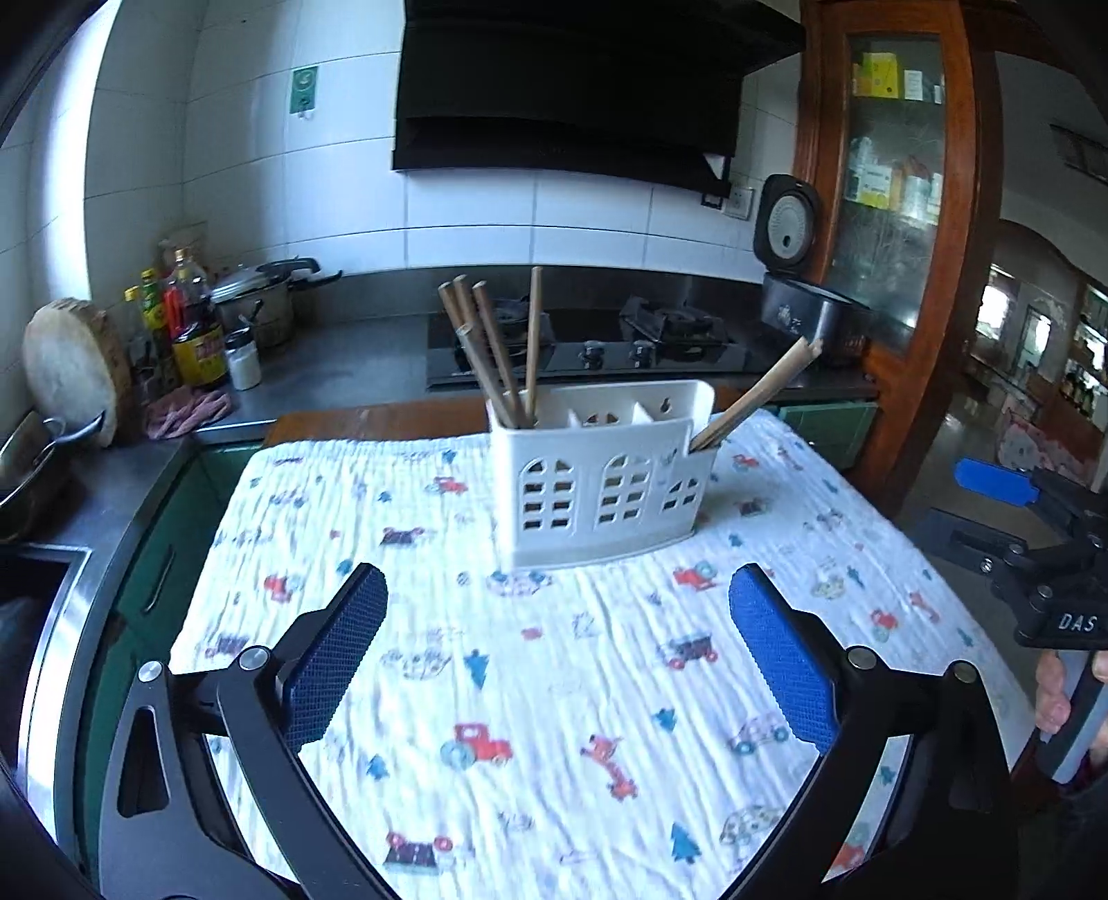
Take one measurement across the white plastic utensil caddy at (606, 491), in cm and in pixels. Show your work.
Real size: about 15.6 cm
Edges: (599, 384), (612, 559)
Apparent size = sqrt((612 - 599)^2 + (559 - 384)^2) = 175 px
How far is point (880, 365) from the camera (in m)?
0.93
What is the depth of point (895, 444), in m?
0.91
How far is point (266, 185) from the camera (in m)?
0.73
